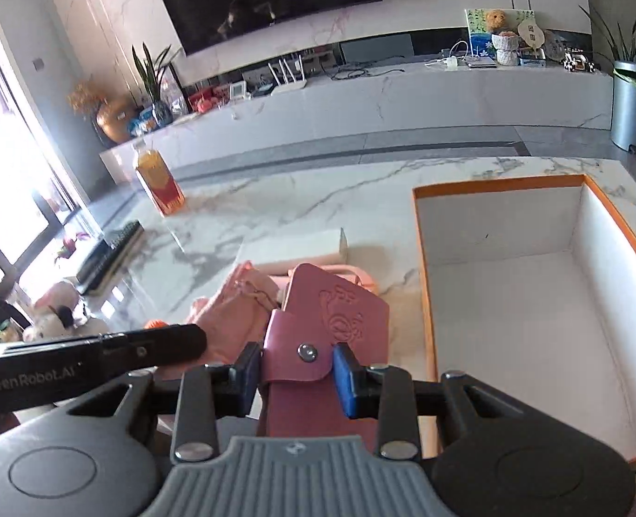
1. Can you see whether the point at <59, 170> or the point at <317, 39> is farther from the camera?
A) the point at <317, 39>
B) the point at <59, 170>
B)
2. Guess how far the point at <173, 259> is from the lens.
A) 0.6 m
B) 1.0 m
A)
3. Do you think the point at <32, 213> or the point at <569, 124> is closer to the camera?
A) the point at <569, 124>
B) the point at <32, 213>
A)
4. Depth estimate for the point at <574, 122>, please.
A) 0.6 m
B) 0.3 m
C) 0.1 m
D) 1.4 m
D)
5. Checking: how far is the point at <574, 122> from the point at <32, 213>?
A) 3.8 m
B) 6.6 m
A)
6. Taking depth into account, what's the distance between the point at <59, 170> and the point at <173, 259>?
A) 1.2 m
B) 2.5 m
B)
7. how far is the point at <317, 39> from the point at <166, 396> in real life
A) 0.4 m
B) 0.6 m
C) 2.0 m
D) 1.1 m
C)
